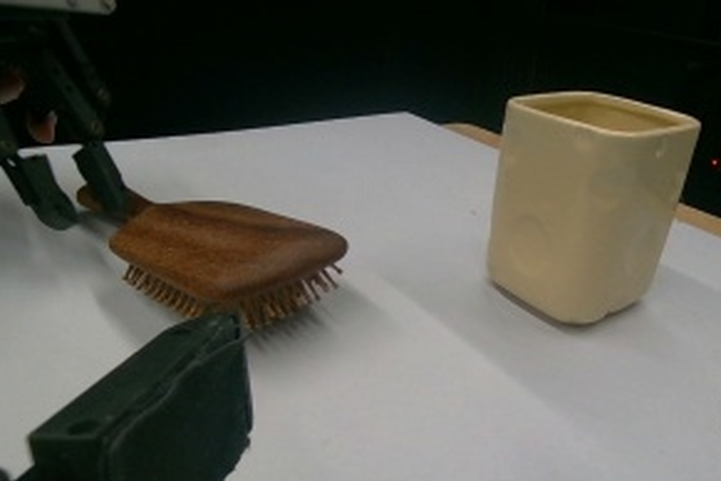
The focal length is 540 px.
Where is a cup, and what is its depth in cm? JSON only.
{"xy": [595, 154], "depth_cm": 24.6}
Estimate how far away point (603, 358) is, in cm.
28.3
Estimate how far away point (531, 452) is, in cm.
22.3
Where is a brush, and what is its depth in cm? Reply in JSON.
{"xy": [221, 256], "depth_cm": 25.9}
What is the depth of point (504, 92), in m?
1.483
